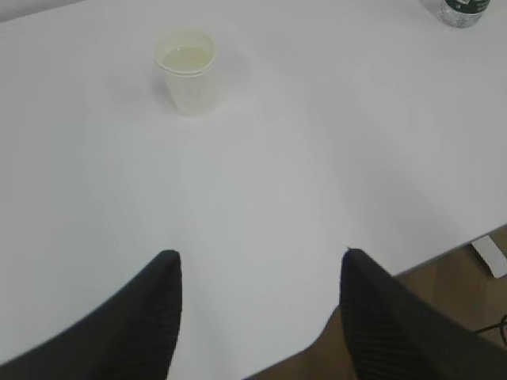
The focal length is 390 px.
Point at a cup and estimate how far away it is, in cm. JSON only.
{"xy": [185, 51], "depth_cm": 47.3}
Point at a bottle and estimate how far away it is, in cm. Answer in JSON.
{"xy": [460, 13], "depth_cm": 56.6}
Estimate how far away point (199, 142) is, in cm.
48.1
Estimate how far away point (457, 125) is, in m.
0.490
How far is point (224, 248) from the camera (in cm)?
40.8
